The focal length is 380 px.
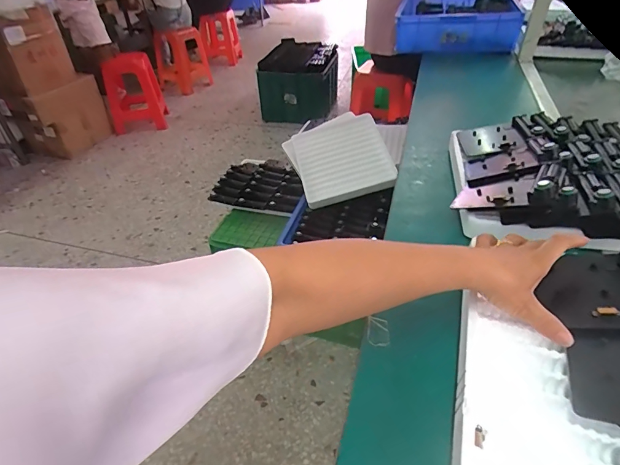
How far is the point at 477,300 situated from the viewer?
441mm

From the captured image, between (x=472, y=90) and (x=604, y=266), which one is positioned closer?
(x=604, y=266)

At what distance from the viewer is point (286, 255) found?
329mm

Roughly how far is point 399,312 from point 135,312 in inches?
13.40

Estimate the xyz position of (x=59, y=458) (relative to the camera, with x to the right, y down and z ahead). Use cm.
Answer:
(-11.1, 10.0, 16.1)

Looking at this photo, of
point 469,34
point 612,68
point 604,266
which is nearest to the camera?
point 604,266

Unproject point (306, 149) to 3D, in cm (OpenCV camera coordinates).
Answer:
(-1.6, -27.7, 129.4)

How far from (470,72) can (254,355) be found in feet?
4.493

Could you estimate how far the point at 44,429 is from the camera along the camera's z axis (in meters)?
0.155

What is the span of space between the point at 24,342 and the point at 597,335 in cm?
48.4

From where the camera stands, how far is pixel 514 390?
37.0cm

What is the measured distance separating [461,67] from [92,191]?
2.090m

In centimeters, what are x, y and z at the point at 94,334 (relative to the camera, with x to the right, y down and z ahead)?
(-10.6, 5.0, 18.2)

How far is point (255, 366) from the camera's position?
1241 mm

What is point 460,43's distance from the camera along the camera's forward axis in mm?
1290

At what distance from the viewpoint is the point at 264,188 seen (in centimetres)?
134.7

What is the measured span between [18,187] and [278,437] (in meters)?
2.264

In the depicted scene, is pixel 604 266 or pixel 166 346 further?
pixel 604 266

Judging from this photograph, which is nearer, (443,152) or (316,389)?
(443,152)

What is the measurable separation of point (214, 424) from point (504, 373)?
962 mm

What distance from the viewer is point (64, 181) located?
233.1cm

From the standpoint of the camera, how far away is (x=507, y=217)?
54.9 centimetres

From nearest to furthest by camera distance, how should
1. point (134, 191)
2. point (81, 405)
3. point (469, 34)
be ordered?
1. point (81, 405)
2. point (469, 34)
3. point (134, 191)
